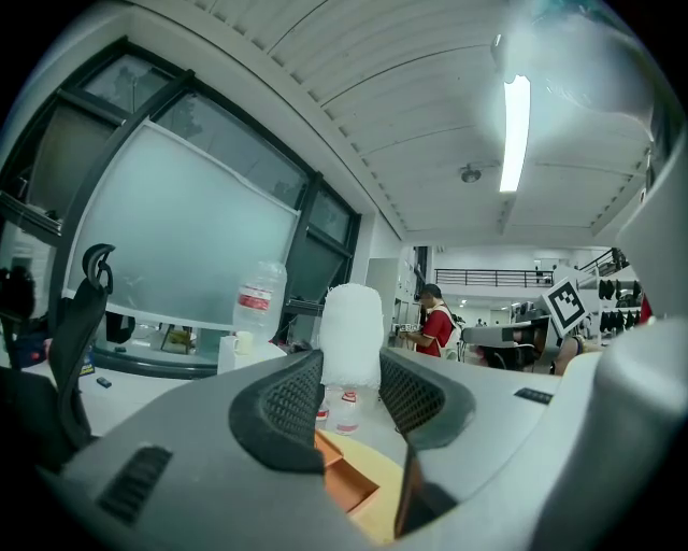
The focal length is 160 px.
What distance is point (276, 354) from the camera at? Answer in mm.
795 mm
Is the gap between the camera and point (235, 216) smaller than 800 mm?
no
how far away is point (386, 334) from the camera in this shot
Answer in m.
1.696 m
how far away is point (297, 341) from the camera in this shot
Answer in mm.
1911 mm
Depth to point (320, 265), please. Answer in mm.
1968 mm
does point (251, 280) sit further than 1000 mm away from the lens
no
